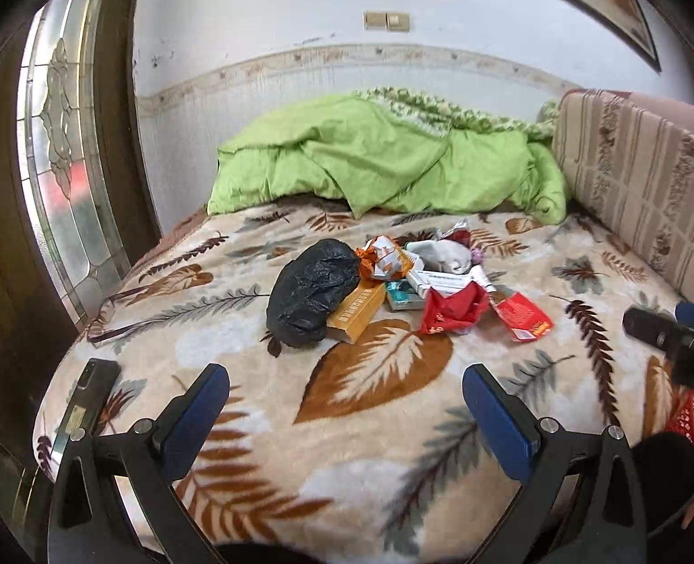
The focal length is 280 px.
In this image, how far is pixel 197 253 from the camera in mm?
544

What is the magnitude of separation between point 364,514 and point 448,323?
0.205 m

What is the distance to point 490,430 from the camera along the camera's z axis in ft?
0.256

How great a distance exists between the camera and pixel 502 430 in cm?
7.0

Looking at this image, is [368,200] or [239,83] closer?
[368,200]

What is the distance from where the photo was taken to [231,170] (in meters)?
0.739

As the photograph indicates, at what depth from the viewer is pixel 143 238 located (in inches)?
34.40

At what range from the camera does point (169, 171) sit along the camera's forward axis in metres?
0.935

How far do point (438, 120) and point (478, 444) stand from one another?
2.757 ft

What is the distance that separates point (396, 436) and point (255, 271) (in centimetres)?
34.4

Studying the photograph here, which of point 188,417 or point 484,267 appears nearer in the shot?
point 188,417

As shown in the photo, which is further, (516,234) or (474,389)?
(516,234)

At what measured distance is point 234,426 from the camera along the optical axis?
19.7 cm

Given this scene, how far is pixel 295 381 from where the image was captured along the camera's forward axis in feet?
0.797

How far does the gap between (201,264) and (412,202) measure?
52.4cm

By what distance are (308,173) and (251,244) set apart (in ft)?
0.745

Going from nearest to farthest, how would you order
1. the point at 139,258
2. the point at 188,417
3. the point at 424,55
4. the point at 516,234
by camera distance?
the point at 188,417
the point at 516,234
the point at 424,55
the point at 139,258

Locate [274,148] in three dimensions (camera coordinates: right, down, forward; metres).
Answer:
(-0.194, -0.359, 0.663)

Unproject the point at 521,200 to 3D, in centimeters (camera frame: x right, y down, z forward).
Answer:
(53.8, -25.4, 70.5)

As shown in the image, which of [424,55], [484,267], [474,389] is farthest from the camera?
[424,55]

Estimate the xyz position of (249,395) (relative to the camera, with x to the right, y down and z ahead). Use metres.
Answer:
(-0.090, 0.104, 0.227)

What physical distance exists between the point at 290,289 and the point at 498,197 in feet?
2.160

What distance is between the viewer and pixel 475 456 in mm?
165
